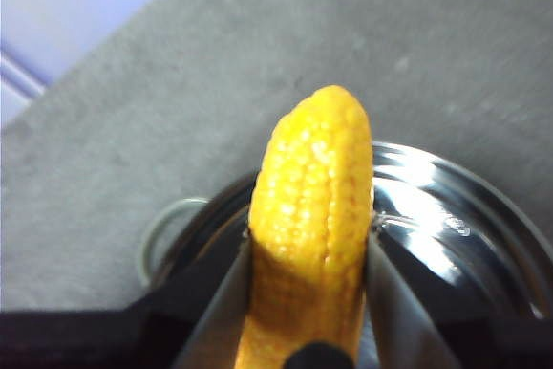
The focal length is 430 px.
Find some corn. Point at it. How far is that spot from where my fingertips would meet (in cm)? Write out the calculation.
Where the fingertips would meet: pixel (316, 253), depth ≈ 12.3 cm
Corn: pixel (310, 204), depth ≈ 10.9 cm
Ahead = object depth - fingertip depth = 10.9 - 12.3 = -1.4 cm
Right of the fingertips ≈ -0.2 cm
Down from the fingertips ≈ -1.6 cm
Total distance = √(ahead² + right² + down²) = √((-1.4)² + (-0.2)² + (-1.6)²) = 2.1 cm
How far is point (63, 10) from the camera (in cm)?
108.9
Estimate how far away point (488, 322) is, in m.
0.061
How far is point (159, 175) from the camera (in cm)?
48.9
